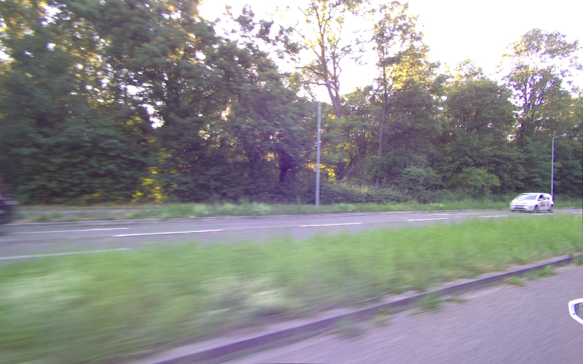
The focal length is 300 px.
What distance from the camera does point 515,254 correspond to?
19.2 feet

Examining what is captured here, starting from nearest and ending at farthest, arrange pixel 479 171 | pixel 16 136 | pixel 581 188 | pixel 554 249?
pixel 554 249 < pixel 16 136 < pixel 479 171 < pixel 581 188

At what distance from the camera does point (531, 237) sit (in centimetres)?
691

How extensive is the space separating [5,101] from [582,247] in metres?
22.0

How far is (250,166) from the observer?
20.0m

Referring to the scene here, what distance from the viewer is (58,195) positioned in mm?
15097

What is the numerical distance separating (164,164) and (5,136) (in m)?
7.00

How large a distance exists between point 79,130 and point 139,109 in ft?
11.9

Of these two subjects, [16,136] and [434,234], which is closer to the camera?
[434,234]

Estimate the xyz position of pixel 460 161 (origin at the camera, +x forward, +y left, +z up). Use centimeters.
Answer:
(3412, -1902, 250)

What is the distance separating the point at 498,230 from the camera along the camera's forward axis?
7.27 meters

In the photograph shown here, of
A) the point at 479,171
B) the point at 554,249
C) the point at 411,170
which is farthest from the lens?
the point at 479,171

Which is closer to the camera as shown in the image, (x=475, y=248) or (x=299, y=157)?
(x=475, y=248)

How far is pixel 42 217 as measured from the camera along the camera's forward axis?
35.0 feet

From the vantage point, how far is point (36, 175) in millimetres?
14083

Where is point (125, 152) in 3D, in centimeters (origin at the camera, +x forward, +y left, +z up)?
(1650, 930, 169)

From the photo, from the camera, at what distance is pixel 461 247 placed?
5.57m

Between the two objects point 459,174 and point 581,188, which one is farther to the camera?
point 581,188

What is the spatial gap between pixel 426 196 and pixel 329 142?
1470 cm

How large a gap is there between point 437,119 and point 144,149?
27140mm

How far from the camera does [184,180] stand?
59.3 feet

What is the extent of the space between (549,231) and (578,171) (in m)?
47.6

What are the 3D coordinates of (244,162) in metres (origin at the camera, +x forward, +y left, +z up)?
(19.87, 3.29, 1.37)
